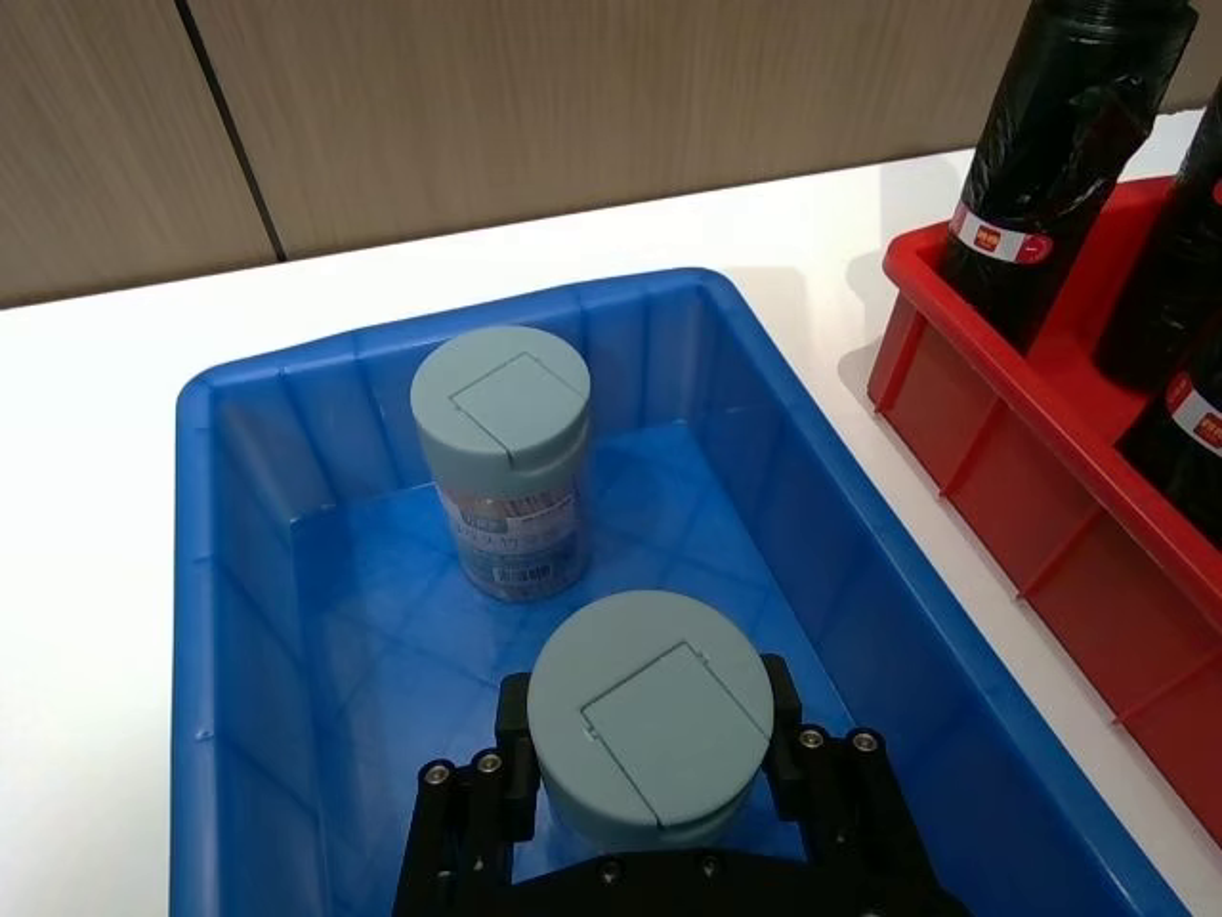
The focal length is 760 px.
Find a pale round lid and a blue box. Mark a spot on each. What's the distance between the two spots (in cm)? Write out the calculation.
Pale round lid: at (652, 692), depth ≈ 15.7 cm
Blue box: at (340, 660), depth ≈ 23.4 cm
Offset across the image ≈ 9.5 cm
Depth offset = 23.4 − 15.7 = 7.7 cm
Total distance = √(offset across the image² + depth offset²) = √(9.5² + 7.7²) = 12.2 cm
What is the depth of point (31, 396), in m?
0.317
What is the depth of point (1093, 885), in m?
0.142
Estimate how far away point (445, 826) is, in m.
0.147
